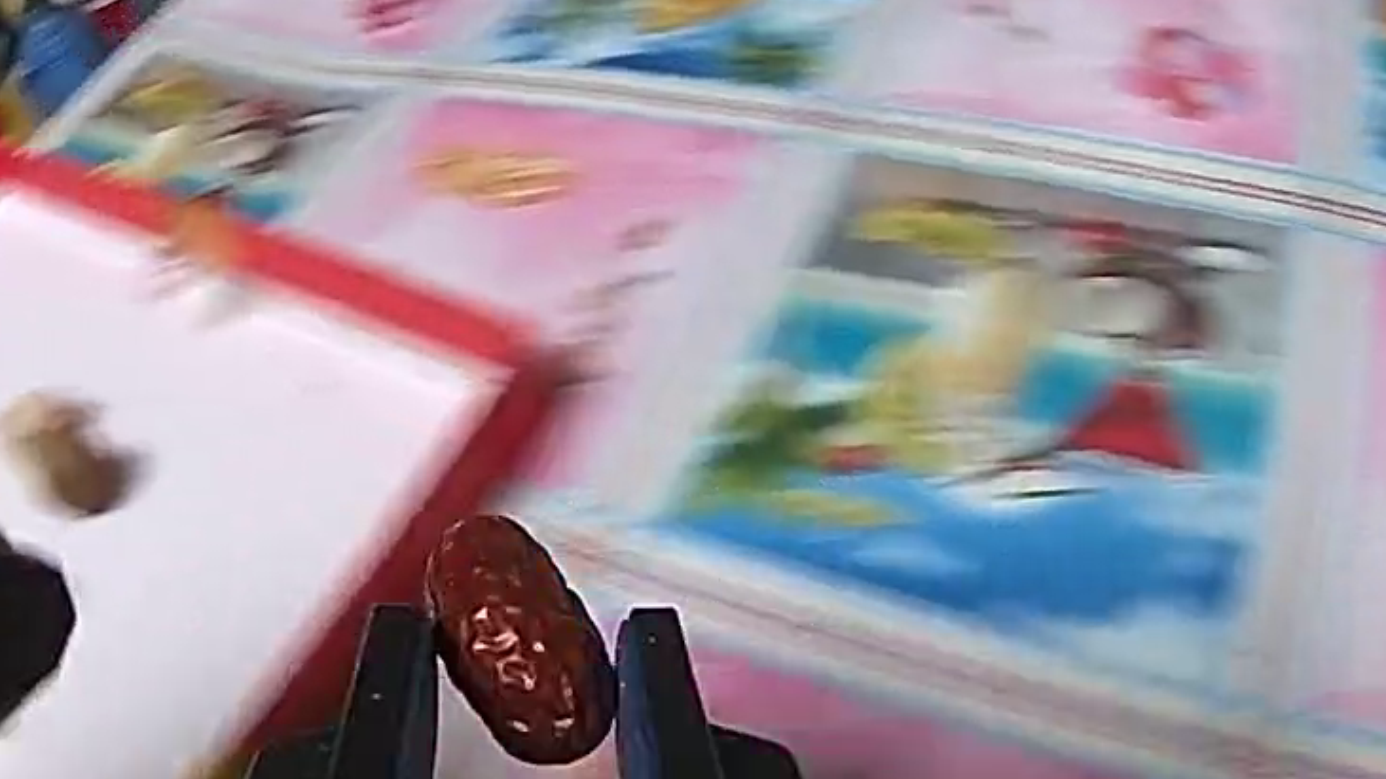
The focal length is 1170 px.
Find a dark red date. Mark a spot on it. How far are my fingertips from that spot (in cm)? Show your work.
Where the fingertips would meet: pixel (532, 659), depth ≈ 12.9 cm
Dark red date: pixel (516, 639), depth ≈ 11.1 cm
Forward = object depth − fingertip depth = 11.1 − 12.9 = -1.8 cm
Right of the fingertips ≈ -0.2 cm
Down from the fingertips ≈ -0.7 cm
Distance = √(forward² + right² + down²) = √((-1.8)² + (-0.2)² + (-0.7)²) = 1.9 cm
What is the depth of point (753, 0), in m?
0.368
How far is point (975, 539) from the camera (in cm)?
21.8
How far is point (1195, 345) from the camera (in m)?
0.231
